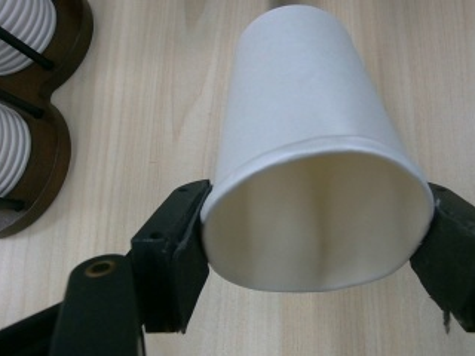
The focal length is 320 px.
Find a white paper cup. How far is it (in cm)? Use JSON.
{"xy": [318, 211], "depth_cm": 7.5}
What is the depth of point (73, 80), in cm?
23.7
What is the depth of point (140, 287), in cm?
6.8
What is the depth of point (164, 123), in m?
0.21
